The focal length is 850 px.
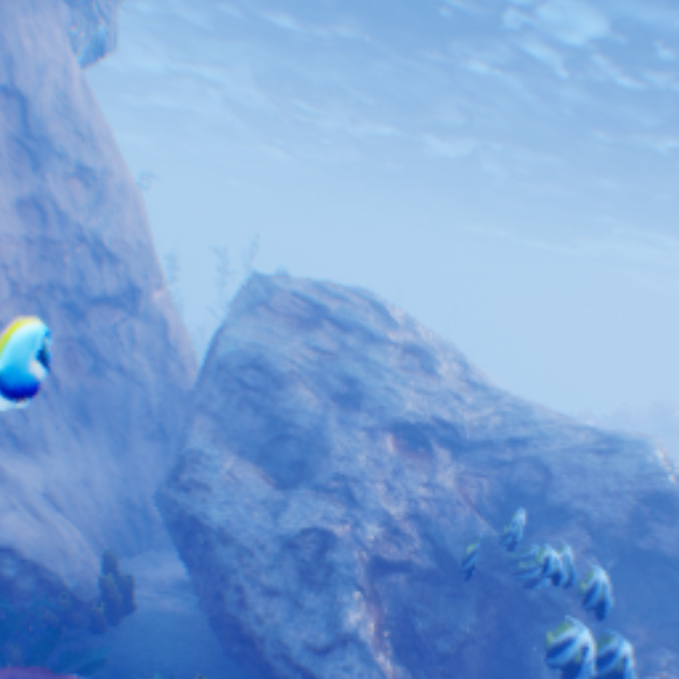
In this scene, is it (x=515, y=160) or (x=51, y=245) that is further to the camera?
(x=515, y=160)

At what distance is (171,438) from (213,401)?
2540mm

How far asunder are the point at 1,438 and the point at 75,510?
1.22 meters

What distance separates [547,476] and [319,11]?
669 inches

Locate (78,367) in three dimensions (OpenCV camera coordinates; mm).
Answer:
(-3602, 532, 12527)

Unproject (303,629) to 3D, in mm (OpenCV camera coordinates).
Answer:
(-370, 3064, 8536)

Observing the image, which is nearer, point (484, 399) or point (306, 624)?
point (306, 624)

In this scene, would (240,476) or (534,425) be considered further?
(534,425)

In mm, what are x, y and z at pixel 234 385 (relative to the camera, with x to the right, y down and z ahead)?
(-1293, 695, 11126)

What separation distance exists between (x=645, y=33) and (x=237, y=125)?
25.3m

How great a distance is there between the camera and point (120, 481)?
1207 cm

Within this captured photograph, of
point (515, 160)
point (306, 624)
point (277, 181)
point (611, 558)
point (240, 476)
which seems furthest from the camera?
point (277, 181)

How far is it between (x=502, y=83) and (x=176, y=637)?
21365 mm

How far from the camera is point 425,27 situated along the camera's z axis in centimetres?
2361

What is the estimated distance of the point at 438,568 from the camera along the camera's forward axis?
9.93m

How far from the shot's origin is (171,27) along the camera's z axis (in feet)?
97.3

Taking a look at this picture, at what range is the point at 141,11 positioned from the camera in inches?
1133

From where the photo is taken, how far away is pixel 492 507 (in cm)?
1112

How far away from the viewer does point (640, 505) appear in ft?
36.1

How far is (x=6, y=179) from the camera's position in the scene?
12.3m

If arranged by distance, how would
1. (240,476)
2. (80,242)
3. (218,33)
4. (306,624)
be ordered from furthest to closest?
(218,33), (80,242), (240,476), (306,624)

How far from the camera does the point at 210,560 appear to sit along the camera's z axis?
944 cm

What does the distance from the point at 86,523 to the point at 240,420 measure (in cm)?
238
